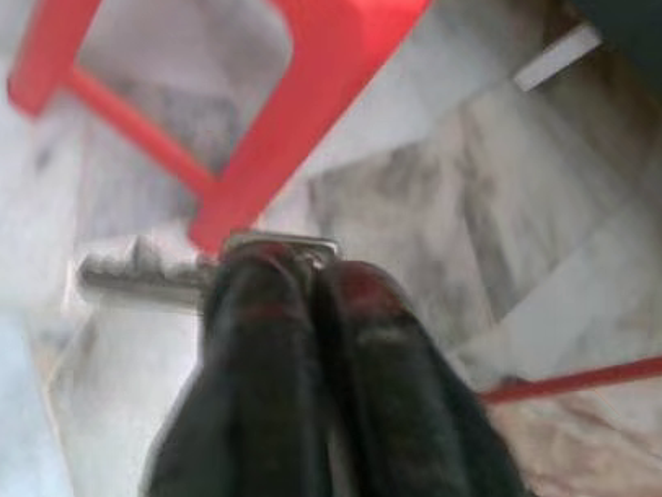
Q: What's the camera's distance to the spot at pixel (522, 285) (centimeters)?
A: 110.5
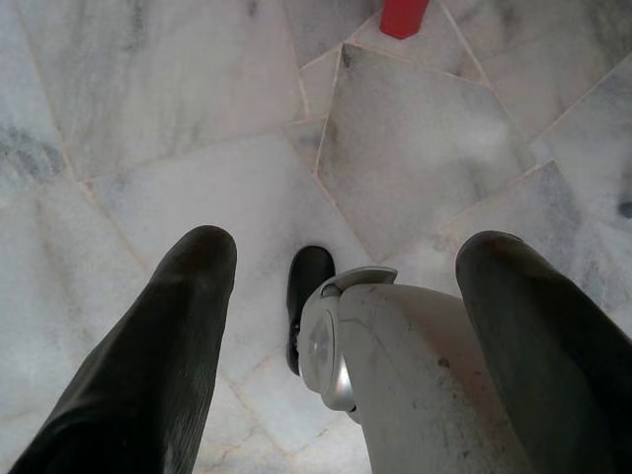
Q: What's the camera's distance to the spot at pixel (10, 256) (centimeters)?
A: 59.8
